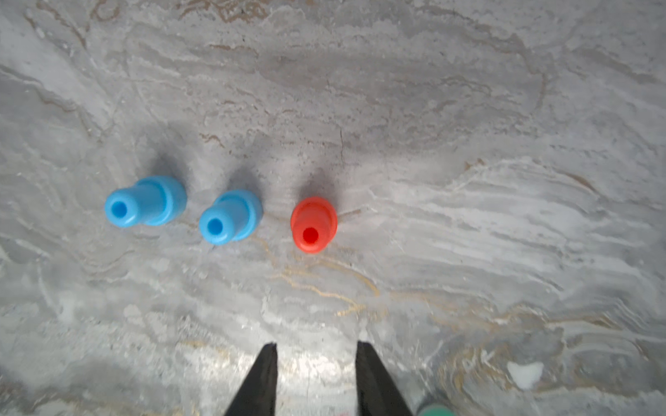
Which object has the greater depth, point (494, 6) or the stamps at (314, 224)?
point (494, 6)
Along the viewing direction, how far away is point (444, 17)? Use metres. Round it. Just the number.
0.15
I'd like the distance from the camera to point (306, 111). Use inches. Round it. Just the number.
6
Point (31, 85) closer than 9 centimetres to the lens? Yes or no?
no
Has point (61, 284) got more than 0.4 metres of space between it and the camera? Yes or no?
no
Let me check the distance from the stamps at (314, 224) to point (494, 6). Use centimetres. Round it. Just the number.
14
